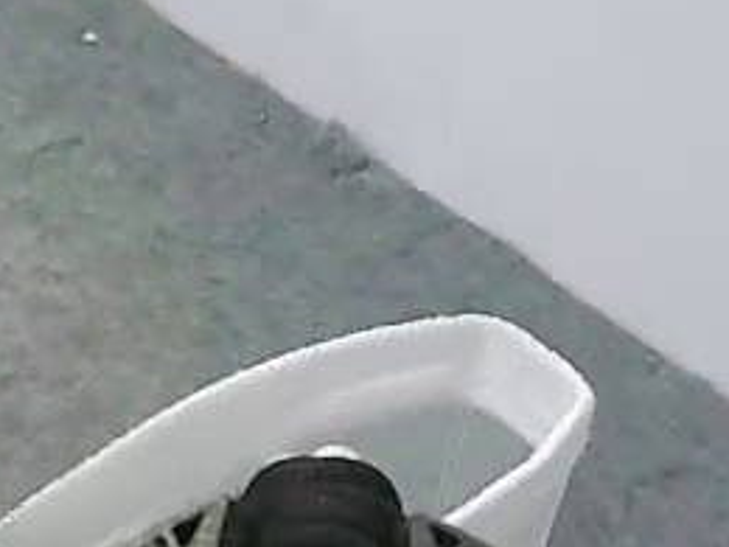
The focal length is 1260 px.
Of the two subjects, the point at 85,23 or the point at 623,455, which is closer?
the point at 623,455

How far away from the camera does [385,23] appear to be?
58.3 cm

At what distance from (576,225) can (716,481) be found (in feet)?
0.419

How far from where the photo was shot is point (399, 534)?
4.99 inches

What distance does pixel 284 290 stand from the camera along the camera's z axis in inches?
20.62

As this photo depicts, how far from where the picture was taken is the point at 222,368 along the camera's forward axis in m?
0.482

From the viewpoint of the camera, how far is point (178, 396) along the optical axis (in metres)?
0.467

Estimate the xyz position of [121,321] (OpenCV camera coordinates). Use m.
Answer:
(-0.094, 0.019, 0.493)

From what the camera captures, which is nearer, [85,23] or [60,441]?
[60,441]

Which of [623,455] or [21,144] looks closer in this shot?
[623,455]

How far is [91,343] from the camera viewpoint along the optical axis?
48.1 centimetres

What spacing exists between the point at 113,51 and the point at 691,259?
30.7cm

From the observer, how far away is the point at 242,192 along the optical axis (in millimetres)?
571

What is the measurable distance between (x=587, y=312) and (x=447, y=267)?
64 millimetres

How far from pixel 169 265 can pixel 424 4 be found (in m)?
0.164

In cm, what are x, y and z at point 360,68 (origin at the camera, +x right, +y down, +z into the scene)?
(-0.2, -9.8, 60.3)

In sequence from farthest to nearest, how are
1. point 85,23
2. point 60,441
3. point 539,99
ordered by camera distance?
point 85,23 > point 539,99 > point 60,441

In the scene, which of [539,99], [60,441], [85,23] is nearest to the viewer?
[60,441]

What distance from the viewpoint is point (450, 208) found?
1.940 feet

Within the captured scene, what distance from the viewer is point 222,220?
55.2cm

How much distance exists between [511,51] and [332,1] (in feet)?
0.341

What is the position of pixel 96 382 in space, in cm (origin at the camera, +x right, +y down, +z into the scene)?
(-9.8, 4.0, 46.6)

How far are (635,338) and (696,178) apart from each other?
0.256ft
